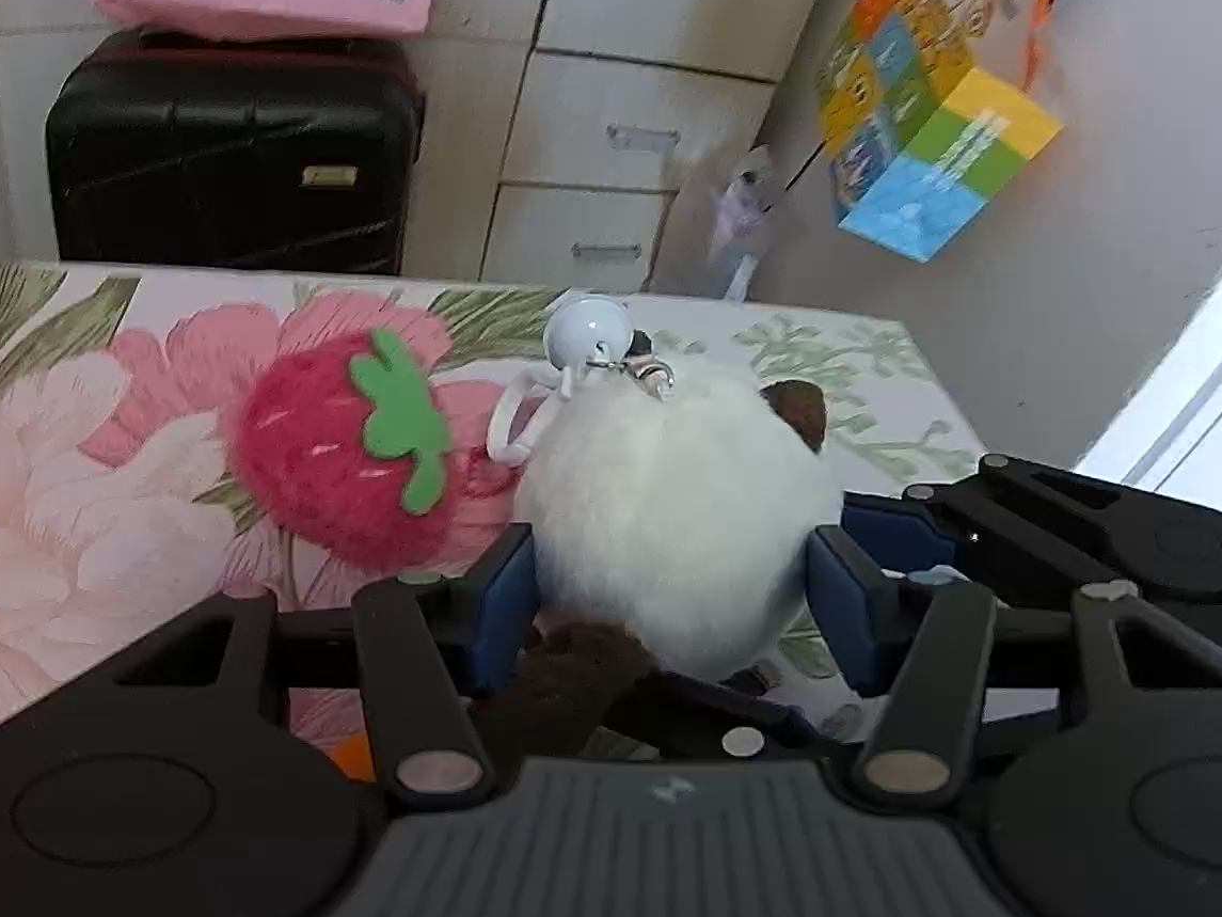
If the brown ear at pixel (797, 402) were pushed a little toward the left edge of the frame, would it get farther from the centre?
no

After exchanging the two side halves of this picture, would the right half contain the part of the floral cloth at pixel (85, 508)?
yes

